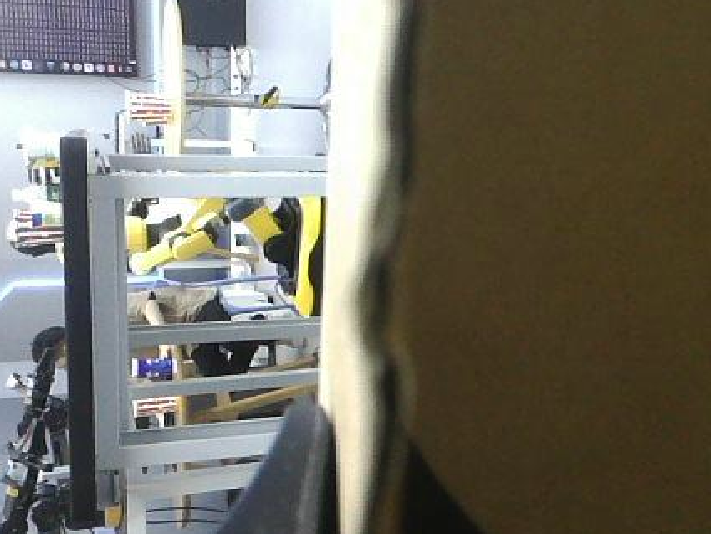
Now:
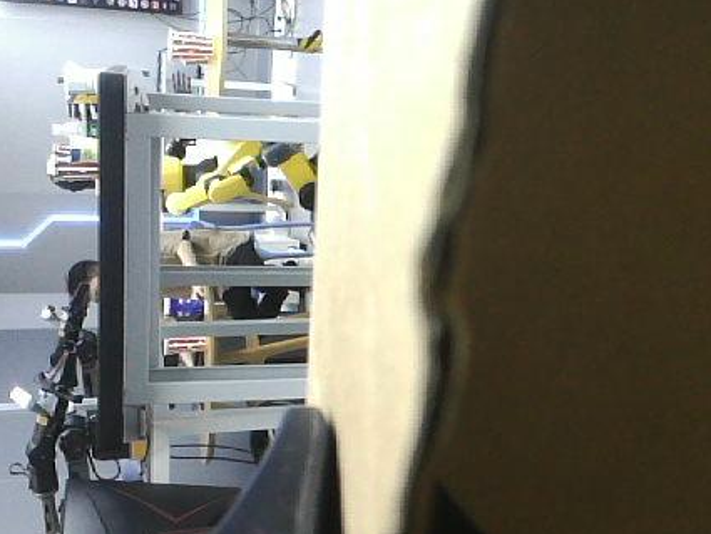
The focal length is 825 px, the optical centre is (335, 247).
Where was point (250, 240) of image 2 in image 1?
[216, 296]
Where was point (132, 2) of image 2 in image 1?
[88, 67]
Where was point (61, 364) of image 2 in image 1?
[29, 432]
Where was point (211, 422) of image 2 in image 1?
[185, 484]
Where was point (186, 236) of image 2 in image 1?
[152, 296]
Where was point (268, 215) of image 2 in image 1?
[233, 270]
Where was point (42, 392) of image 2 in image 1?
[11, 463]
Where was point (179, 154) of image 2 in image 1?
[142, 214]
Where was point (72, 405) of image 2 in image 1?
[43, 475]
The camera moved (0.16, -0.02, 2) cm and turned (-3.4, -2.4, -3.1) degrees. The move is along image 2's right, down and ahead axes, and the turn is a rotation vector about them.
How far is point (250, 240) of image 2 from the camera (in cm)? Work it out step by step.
Same point in image 1: (216, 296)
Lens distortion: small
Corrected for the turn = (216, 296) rotated by (3.4, 2.4, 3.1) degrees = (250, 241)
Parallax in y = 241 - 240 = 1 px, too small to triangulate
Depth ≈ 501.9 cm
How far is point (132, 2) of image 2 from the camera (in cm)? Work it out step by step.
Same point in image 1: (88, 67)
Lens distortion: small
Corrected for the turn = (88, 67) rotated by (3.4, 2.4, 3.1) degrees = (133, 5)
Parallax in y = 5 - 2 = 3 px, too small to triangulate
Depth ≈ 670.1 cm
